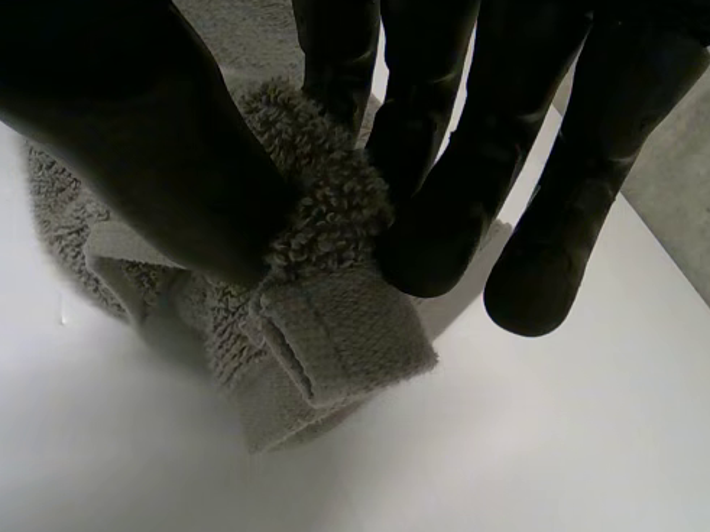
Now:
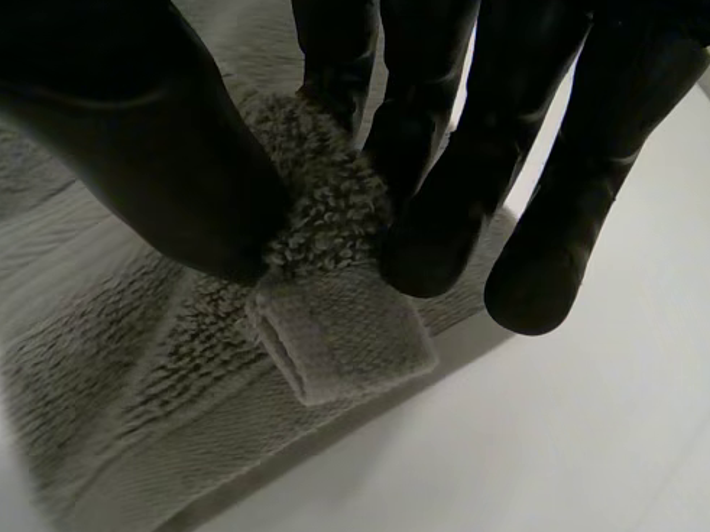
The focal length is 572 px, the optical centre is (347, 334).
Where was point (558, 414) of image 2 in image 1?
out of view
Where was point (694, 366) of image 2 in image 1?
out of view
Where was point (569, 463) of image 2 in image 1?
out of view
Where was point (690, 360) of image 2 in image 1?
out of view
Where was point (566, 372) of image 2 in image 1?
out of view
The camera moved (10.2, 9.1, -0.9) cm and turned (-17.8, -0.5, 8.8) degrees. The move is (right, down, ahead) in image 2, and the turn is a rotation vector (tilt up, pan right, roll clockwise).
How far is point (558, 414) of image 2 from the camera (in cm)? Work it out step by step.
Match in image 1: out of view, so can't triangulate
Estimated depth ≈ 26.8 cm
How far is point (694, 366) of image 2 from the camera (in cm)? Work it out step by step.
Match in image 1: out of view, so can't triangulate
Estimated depth ≈ 33.8 cm
